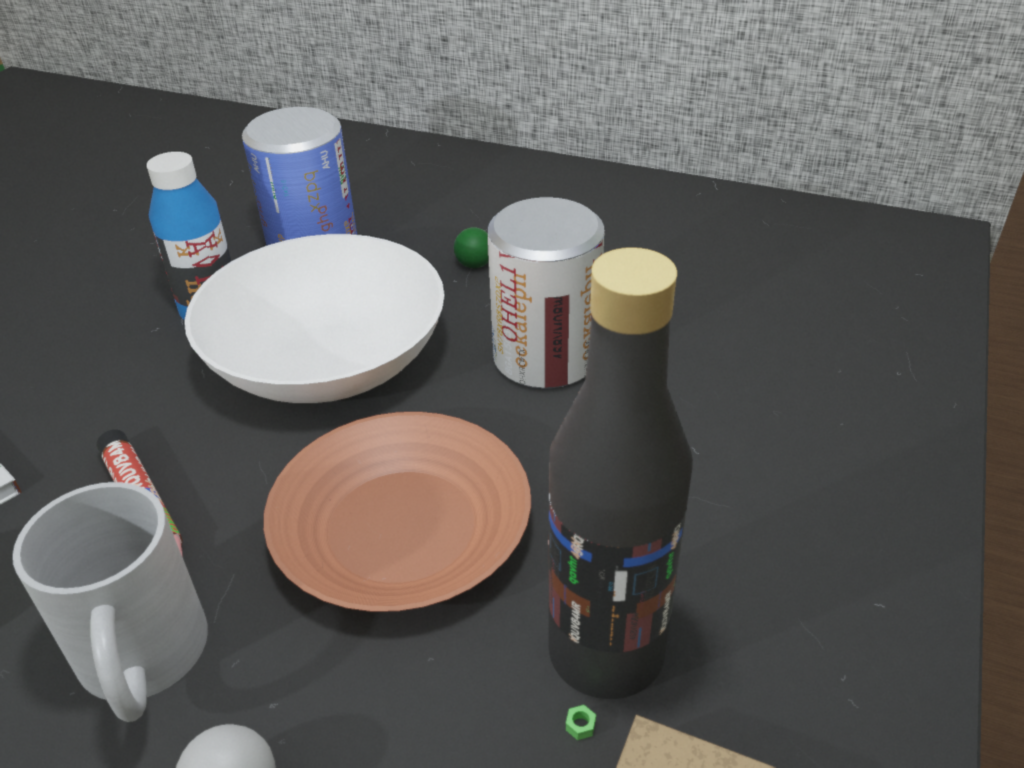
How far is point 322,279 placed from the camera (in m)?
0.71

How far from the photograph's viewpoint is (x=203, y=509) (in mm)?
562

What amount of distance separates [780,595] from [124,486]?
344 millimetres

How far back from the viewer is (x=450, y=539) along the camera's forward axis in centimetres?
53.5

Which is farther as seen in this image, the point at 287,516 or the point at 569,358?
the point at 569,358

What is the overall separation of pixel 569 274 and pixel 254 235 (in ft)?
1.13

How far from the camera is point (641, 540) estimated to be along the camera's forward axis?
0.38m

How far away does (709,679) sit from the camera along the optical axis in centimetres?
46.8

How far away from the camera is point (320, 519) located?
545 millimetres

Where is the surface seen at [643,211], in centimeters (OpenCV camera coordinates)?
(11.5, -15.0, 81.7)

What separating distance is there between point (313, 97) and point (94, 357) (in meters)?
0.42

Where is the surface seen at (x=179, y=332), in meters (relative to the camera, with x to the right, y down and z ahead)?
(-0.248, -0.038, 0.698)

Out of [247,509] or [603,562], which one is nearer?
[603,562]

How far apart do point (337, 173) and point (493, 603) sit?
373 millimetres

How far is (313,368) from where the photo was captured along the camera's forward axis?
25.82 inches

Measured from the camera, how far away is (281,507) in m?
0.54

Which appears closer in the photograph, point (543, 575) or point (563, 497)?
point (563, 497)

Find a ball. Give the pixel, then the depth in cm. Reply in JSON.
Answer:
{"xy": [472, 247], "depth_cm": 73.2}
